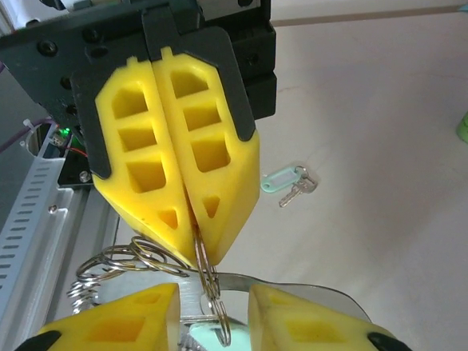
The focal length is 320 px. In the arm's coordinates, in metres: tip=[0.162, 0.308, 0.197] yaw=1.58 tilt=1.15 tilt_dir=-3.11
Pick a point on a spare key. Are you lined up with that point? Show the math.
Spare key: pixel (286, 181)
Where the gripper would land if lowered straight down: (215, 298)
Offset right in the picture ≈ 0.071 m
Offset up in the picture ≈ 0.194 m
Picture right, in the arm's axes = (cos(yaw), sin(yaw)) = (cos(1.58), sin(1.58)) = (-0.009, 1.000)
Picture up, in the arm's axes = (-sin(yaw), cos(yaw)) = (-1.000, -0.009)
Move = offset right * picture right + offset up * picture up = 0.071 * (-0.009, 1.000) + 0.194 * (-1.000, -0.009) = (-0.195, 0.069) m
New position = tip + move = (0.162, 0.308) + (-0.195, 0.069) = (-0.033, 0.377) m
Length of the move = sqrt((-0.195)^2 + 0.069^2) = 0.207 m
Lined up (within 0.02 m)? 0.207 >= 0.02, so no
